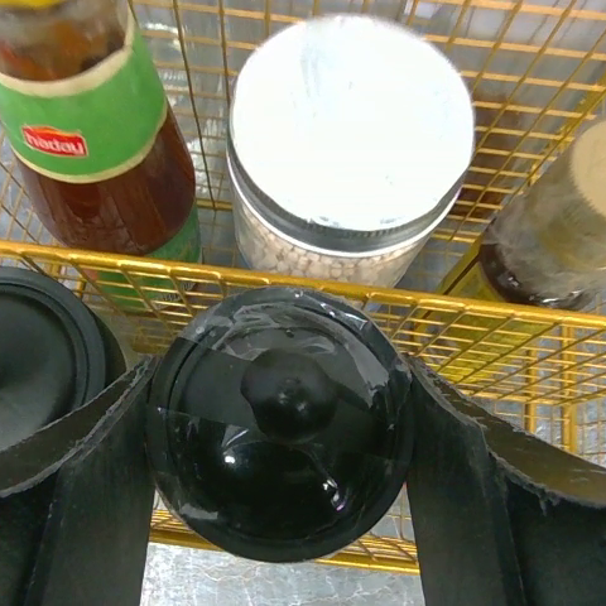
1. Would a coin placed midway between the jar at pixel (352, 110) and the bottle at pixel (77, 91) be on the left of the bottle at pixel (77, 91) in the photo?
no
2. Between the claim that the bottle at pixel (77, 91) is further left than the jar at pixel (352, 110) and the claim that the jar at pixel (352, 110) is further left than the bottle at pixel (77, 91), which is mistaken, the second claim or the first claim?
the second claim
